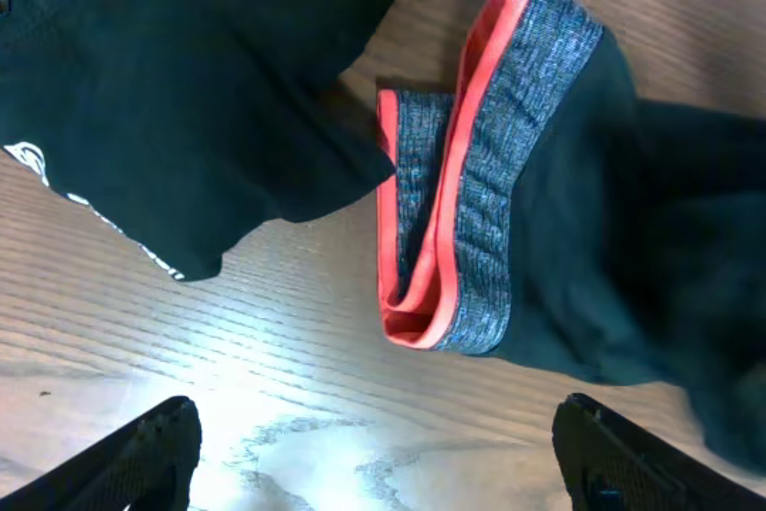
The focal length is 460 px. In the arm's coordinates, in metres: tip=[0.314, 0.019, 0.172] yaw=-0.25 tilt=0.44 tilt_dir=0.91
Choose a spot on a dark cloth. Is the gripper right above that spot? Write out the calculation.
Dark cloth: pixel (143, 98)
Where the gripper would land: (319, 295)
Error right in the picture ≈ -0.079 m
Error up in the picture ≈ 0.093 m
Picture right, in the arm's axes = (cos(yaw), sin(yaw)) = (cos(-0.25), sin(-0.25)) = (0.969, -0.247)
Picture up, in the arm's axes = (-sin(yaw), cos(yaw)) = (0.247, 0.969)
Move = error right × picture right + error up × picture up = -0.079 × (0.969, -0.247) + 0.093 × (0.247, 0.969) = (-0.054, 0.110) m
New position = tip + move = (0.314, 0.019) + (-0.054, 0.110) = (0.260, 0.129) m
Length of the move = √((-0.054)² + 0.110²) = 0.123 m
Lined up (within 0.02 m)? 0.123 ≥ 0.02, so no
